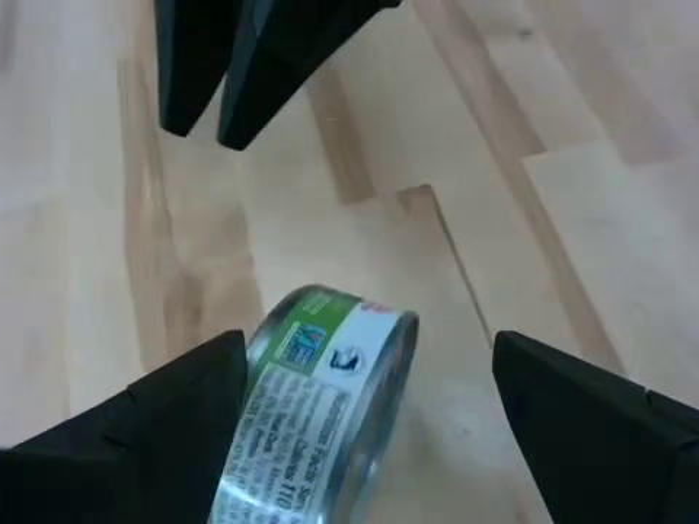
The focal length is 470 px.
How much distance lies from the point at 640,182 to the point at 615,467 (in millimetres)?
186

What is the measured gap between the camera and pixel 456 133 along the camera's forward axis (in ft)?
0.77

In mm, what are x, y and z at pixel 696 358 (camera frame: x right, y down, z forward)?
(134, 37, 185)

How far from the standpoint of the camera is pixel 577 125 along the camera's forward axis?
0.758 ft

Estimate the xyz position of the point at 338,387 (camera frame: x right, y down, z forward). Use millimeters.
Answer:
(-3, 28, 106)

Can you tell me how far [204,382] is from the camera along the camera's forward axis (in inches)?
3.09

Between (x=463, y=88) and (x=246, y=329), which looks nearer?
(x=246, y=329)

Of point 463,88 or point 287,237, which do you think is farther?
point 463,88

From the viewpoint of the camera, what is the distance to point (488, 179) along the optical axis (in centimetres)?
22.2

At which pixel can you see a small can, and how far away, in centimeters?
[319,393], 10.5 centimeters

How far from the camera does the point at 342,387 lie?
106mm

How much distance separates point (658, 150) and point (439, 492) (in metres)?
0.18

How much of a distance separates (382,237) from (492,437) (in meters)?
0.09

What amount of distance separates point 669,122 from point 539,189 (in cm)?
7.4

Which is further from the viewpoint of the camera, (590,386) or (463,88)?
(463,88)

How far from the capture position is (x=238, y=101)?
159 mm

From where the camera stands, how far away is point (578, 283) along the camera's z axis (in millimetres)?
200

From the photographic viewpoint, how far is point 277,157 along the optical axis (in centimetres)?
23.5
